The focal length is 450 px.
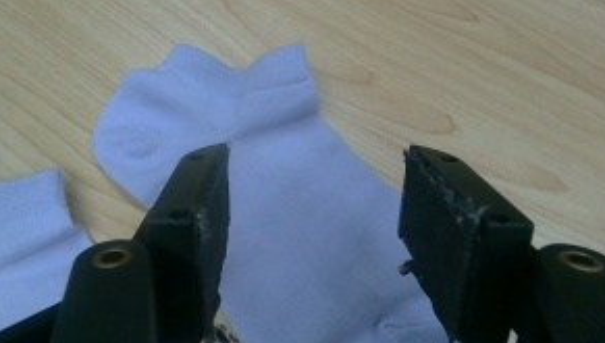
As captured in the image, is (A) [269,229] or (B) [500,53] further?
(B) [500,53]

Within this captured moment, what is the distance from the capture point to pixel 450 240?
8.2 cm

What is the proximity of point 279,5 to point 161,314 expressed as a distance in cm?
19.0

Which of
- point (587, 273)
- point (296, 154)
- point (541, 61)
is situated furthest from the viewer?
point (541, 61)

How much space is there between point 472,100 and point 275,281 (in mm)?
122

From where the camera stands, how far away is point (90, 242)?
0.172 m

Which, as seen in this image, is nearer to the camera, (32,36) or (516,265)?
(516,265)

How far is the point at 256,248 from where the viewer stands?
18.0 cm

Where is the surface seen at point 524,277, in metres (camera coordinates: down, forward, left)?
(0.017, 0.074, -0.035)

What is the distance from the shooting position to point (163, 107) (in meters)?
0.196

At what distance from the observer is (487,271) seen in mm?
75

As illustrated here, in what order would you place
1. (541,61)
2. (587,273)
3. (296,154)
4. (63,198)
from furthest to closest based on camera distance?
(541,61) > (296,154) > (63,198) > (587,273)

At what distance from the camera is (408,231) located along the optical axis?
0.328 feet

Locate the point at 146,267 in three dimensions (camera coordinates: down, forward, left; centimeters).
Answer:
(1.4, 6.6, 2.3)

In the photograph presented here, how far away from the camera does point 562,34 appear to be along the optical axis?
232mm

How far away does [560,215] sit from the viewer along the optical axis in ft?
0.634

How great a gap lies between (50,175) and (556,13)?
0.251 metres

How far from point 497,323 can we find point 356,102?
0.143 metres

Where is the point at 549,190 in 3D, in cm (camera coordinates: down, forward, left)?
(0.8, 19.8, -10.4)

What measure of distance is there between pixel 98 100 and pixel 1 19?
75mm

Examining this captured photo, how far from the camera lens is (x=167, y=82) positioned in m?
0.200

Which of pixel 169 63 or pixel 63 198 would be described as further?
pixel 169 63

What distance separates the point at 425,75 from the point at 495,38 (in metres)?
0.044
